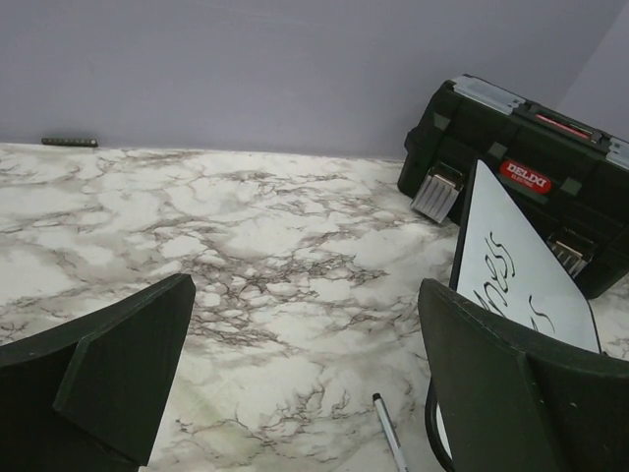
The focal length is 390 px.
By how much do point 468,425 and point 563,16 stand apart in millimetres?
938

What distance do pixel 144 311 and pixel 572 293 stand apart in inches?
23.35

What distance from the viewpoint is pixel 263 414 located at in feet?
1.227

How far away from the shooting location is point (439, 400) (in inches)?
4.80

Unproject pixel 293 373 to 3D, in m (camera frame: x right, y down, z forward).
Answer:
(-0.026, 0.143, 0.415)

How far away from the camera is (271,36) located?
2.036 ft

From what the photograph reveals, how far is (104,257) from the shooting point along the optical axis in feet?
1.550

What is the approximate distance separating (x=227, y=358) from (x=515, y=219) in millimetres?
397

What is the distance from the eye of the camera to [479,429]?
9.3cm

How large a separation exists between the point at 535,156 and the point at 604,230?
14.6cm

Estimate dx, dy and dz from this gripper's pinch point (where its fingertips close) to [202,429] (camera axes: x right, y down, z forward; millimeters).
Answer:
(-99, 155, 202)

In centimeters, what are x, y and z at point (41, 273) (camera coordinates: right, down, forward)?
(-31.4, 3.8, 43.4)

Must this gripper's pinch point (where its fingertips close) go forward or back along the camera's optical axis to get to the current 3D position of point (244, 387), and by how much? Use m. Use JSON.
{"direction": "forward", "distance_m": 0.240}

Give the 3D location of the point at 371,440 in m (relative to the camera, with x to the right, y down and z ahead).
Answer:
(0.054, 0.198, 0.379)

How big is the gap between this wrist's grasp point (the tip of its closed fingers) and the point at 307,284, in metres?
0.369

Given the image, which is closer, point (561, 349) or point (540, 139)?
point (561, 349)

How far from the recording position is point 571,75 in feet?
2.844

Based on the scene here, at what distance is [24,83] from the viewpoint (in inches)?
22.09

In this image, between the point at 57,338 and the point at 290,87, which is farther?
the point at 290,87

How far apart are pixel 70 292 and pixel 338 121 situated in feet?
1.809

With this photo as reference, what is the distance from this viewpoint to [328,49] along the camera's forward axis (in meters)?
0.663

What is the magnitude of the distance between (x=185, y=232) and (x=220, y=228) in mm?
50

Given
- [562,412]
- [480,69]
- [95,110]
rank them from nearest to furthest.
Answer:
[562,412], [95,110], [480,69]

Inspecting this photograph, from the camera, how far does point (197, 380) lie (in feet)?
1.261

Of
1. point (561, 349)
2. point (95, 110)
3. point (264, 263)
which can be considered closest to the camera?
point (561, 349)

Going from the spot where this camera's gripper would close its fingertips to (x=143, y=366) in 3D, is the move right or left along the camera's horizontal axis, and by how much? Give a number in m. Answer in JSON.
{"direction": "left", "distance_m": 0.043}

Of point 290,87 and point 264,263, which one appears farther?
point 290,87
